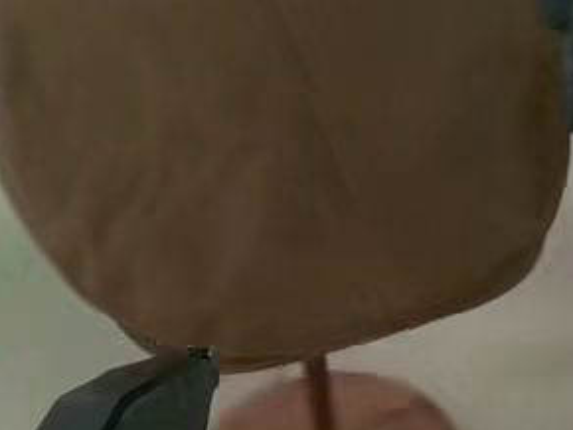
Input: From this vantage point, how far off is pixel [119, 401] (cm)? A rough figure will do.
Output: 8 cm
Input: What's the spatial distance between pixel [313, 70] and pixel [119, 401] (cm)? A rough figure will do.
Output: 16 cm
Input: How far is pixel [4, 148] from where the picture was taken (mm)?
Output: 254 mm
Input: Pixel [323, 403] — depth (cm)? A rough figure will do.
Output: 35 cm
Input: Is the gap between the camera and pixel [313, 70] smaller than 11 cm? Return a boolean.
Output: false
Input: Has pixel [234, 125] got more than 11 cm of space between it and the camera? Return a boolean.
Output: true
